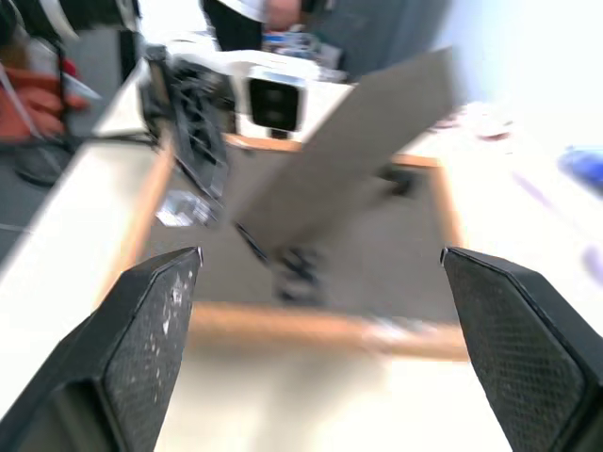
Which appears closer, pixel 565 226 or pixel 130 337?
pixel 130 337

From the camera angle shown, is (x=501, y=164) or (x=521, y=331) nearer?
(x=521, y=331)

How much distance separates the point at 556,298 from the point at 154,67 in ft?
0.725

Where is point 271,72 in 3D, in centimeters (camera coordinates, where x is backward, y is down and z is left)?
(-25.1, -10.4, 1.7)

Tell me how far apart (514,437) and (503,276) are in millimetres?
30

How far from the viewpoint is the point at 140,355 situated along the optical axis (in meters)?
0.063

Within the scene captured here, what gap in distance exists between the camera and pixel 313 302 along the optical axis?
19.5 cm

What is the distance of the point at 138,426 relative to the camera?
63 millimetres

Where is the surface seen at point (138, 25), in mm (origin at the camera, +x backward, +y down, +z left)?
(-281, -153, 121)

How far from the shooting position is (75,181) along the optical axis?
13.46 inches

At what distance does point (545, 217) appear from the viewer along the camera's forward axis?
46.0 cm

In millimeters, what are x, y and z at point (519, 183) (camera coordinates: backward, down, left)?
(-523, -61, -316)

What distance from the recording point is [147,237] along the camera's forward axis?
0.222 meters

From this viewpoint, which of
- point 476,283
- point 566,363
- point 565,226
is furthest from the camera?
point 565,226

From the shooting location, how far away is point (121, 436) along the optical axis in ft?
0.193

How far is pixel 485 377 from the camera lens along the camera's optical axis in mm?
79

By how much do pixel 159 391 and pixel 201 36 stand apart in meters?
0.274

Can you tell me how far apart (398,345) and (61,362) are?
160mm

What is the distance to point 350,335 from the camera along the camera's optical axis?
0.186 m

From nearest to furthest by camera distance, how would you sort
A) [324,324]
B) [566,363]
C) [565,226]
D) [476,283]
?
1. [566,363]
2. [476,283]
3. [324,324]
4. [565,226]

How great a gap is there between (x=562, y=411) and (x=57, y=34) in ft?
1.186

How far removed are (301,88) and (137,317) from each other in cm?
22.2

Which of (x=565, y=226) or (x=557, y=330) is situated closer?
(x=557, y=330)
